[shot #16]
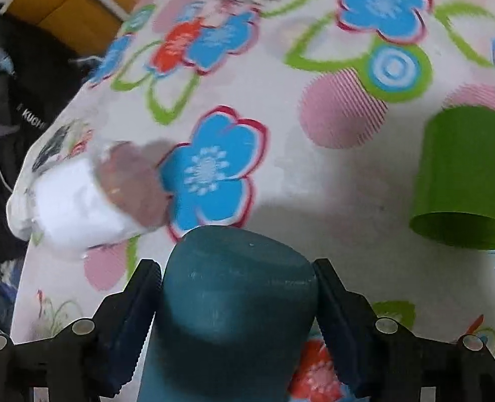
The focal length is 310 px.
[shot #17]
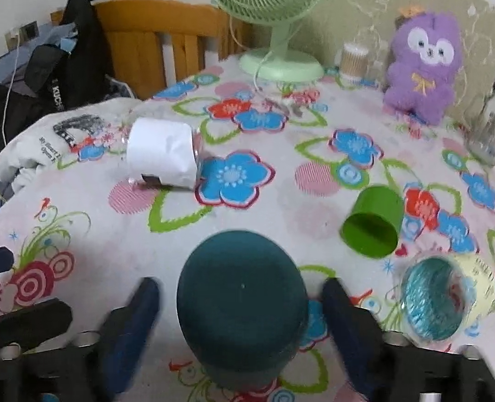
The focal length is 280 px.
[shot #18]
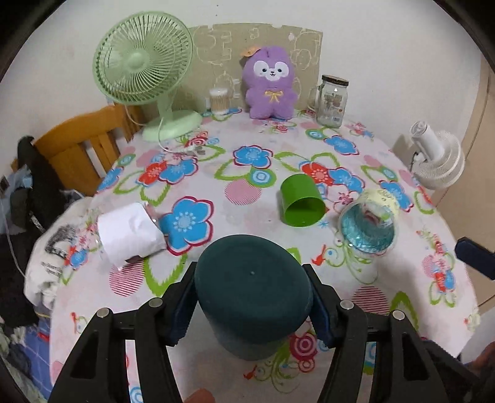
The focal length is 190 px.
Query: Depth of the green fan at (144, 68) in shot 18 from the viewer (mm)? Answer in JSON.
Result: {"answer_mm": 236}
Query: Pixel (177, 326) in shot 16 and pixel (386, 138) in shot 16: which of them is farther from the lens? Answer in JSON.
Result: {"answer": "pixel (386, 138) in shot 16"}
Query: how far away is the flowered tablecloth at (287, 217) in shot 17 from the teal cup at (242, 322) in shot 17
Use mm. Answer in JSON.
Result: {"answer_mm": 183}
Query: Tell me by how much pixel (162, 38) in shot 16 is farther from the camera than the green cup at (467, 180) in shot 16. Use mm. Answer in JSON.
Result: {"answer_mm": 194}
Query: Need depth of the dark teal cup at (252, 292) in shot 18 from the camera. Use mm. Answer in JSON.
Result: {"answer_mm": 79}
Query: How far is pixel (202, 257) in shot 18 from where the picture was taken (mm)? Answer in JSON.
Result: {"answer_mm": 94}
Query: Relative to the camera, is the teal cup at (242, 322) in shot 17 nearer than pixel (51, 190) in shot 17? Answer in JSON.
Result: {"answer": true}
